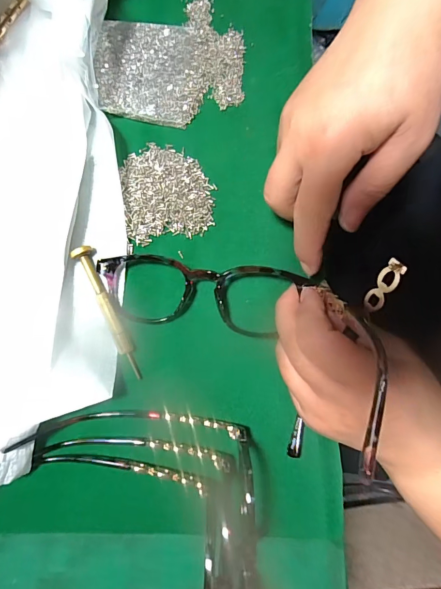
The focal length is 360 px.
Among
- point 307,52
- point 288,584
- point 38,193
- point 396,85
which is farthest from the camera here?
point 307,52

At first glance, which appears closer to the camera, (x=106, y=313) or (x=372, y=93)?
(x=372, y=93)

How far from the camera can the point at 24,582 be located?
230mm

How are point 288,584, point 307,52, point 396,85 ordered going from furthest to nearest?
point 307,52, point 288,584, point 396,85

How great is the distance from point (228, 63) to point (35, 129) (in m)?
0.157

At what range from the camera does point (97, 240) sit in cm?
24.6

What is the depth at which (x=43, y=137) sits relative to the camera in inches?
8.88

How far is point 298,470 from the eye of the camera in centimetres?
25.6

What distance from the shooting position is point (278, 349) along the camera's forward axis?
9.29 inches

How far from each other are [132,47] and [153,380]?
24.4cm

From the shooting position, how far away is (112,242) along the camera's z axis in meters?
0.248

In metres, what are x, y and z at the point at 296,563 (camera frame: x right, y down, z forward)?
(0.041, 0.159, 0.252)

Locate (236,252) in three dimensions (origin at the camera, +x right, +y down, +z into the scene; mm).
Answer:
(9, -33, 261)

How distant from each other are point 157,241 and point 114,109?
4.22 inches

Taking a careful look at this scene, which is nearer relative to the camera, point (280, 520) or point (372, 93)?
point (372, 93)

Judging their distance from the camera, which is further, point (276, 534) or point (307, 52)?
point (307, 52)

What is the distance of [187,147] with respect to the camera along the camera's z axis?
26.1 centimetres

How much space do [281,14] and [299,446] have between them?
1.060 feet

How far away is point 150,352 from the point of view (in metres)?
0.248

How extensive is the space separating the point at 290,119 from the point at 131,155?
0.390ft

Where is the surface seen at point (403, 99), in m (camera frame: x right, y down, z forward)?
(0.085, -0.094, 0.175)

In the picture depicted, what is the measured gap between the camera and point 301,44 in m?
0.277

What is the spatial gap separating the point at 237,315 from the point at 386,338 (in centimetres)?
8.9
